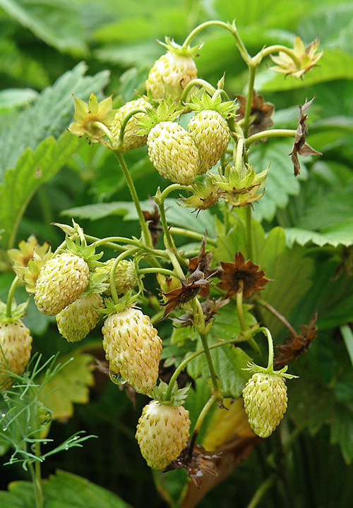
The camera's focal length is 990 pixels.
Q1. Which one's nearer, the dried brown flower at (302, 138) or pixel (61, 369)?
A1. the dried brown flower at (302, 138)

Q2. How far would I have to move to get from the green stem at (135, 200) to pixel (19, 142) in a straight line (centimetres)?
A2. 11.5 centimeters

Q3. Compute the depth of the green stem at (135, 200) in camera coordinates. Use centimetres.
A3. 23.2 centimeters

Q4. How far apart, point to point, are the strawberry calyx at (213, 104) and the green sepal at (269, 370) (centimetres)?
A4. 6.0 centimeters

